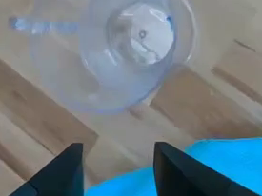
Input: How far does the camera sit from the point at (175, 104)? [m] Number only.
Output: 0.223
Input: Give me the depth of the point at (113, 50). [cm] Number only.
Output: 23.1
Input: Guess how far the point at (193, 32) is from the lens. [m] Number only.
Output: 0.210
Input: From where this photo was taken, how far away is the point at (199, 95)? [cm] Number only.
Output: 21.7
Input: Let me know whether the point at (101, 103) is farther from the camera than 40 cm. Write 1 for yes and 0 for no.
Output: 0
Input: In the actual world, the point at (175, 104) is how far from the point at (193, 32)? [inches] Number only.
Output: 2.0
